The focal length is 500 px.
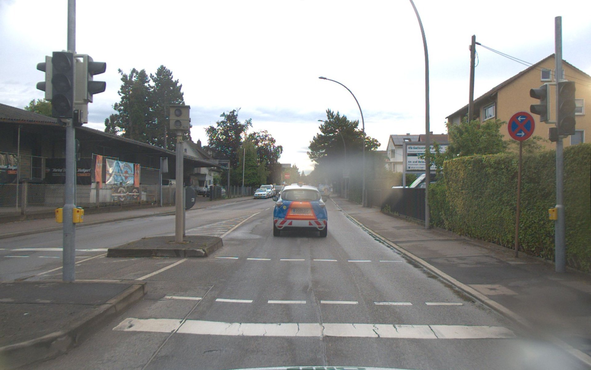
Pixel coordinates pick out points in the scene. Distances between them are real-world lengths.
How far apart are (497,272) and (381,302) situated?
3.00 m

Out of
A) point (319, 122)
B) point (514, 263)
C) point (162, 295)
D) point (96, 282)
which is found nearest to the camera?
point (162, 295)

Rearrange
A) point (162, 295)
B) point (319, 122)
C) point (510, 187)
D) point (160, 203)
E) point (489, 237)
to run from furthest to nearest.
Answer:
1. point (319, 122)
2. point (160, 203)
3. point (489, 237)
4. point (510, 187)
5. point (162, 295)

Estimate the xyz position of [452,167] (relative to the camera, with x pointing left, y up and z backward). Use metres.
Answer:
(-4.52, 0.40, -14.75)

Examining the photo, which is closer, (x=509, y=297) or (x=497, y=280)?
(x=509, y=297)

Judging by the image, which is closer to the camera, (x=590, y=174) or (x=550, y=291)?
(x=550, y=291)

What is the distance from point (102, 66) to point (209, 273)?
12.4ft

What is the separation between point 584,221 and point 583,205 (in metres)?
0.28

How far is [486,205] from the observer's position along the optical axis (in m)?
12.5

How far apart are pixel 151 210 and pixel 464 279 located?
26838 mm

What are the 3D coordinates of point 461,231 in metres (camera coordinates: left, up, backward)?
(-4.76, -1.39, -14.67)

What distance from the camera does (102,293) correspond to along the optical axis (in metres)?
6.19

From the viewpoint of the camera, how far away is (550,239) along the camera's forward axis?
947cm

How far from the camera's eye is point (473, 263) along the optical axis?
31.8 ft

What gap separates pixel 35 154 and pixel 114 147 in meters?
6.66

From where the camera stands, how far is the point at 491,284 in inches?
312

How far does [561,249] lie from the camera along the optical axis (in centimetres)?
855

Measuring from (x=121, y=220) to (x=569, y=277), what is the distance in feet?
62.6

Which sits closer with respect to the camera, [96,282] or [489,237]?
[96,282]

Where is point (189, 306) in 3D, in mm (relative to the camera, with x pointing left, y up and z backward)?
(1412, -1505, -6307)

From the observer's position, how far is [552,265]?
30.4 feet

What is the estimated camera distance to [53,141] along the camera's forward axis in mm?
30318

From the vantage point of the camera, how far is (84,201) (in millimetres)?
26562
